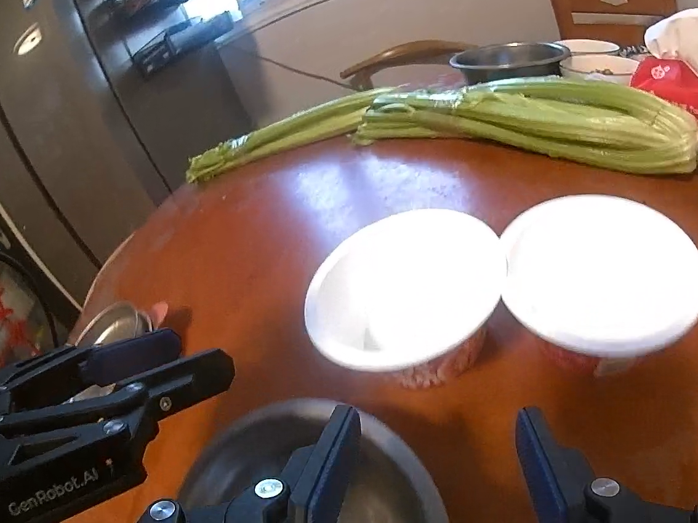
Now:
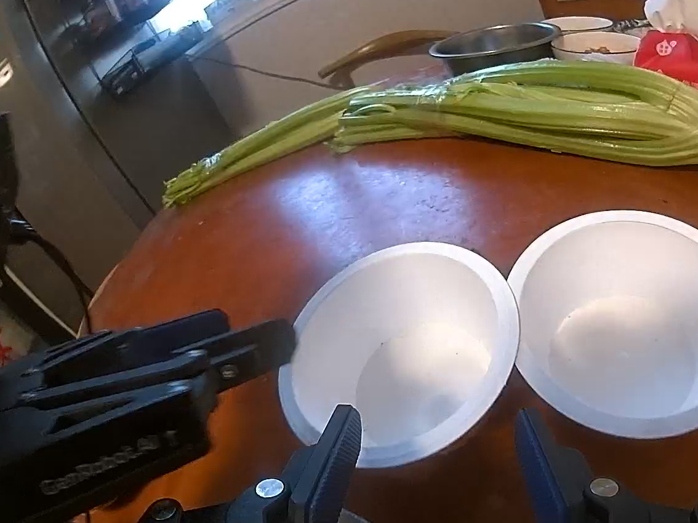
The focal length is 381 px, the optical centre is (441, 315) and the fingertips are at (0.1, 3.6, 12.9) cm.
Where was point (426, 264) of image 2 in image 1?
[430, 228]
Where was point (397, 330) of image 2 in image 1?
[402, 280]
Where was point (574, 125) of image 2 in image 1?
[571, 134]
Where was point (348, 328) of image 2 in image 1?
[359, 281]
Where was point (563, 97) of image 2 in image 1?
[563, 109]
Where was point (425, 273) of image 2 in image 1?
[429, 236]
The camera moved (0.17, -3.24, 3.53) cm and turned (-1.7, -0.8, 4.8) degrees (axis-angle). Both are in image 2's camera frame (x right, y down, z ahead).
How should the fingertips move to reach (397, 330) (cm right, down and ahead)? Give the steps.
Match in image 1: (402, 280)
Lens distortion: small
Corrected for the turn = (402, 280) rotated by (1.7, 0.8, -4.8) degrees = (404, 272)
Parallax in y = 272 - 330 = -58 px
Pixels from centre = 272 - 315 = -43 px
Depth = (focal length · move down - pixels from centre · move ahead) / parallax = (381 · (-3.24) - (-43) · 3.53) / (-58) = (-1234.44 - (-151.79)) / (-58) = -1082.65 / (-58) = 18.7 cm
Right of the camera = (x - centre x) · depth / focal length = (397 - 441) · 18.7 / 381 = -2.2 cm
Down from the camera = (y - centre y) · depth / focal length = (330 - 315) · 18.7 / 381 = 0.7 cm
Offset = (right, down, depth) - fingertips = (-2.2, 0.7, 18.7) - (0.1, 3.6, 12.9) = (-2.3, -2.9, 5.8) cm
Would closing now pinch that exact spot? no
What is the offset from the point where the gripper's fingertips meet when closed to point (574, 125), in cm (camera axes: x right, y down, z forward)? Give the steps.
Match in image 1: (571, 134)
Lens distortion: too large to triangulate
Depth ≈ 25.2 cm
Right of the camera ≈ 10.2 cm
Down from the camera ≈ -14.5 cm
Offset = (right, down, depth) - fingertips = (10.2, -14.5, 25.2) - (0.1, 3.6, 12.9) = (10.1, -18.1, 12.3) cm
Would closing now pinch that exact spot? no
